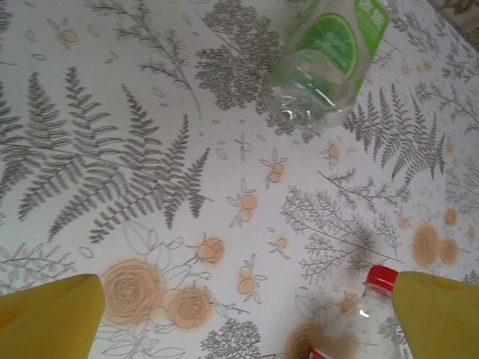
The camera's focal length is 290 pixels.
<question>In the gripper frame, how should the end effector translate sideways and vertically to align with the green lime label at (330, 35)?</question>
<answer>It's 2.2 inches to the right and 2.9 inches up in the gripper's frame.</answer>
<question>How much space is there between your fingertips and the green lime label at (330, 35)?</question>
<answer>I estimate 6.7 inches.</answer>
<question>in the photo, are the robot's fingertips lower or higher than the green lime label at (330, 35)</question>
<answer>In the photo, the robot's fingertips appear lower than the green lime label at (330, 35).</answer>
